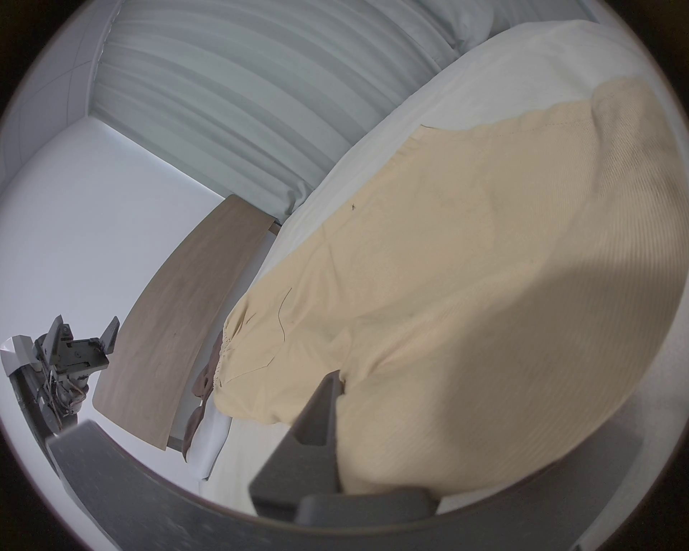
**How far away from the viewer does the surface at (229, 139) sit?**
Estimated at 34.3 in.

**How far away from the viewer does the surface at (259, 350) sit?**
Estimated at 7.4 in.

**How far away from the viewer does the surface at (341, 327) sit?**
Estimated at 4.7 in.

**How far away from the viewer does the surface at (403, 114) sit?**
Estimated at 17.2 in.

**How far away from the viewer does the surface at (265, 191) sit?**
Estimated at 44.2 in.

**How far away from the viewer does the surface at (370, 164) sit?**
Estimated at 13.8 in.

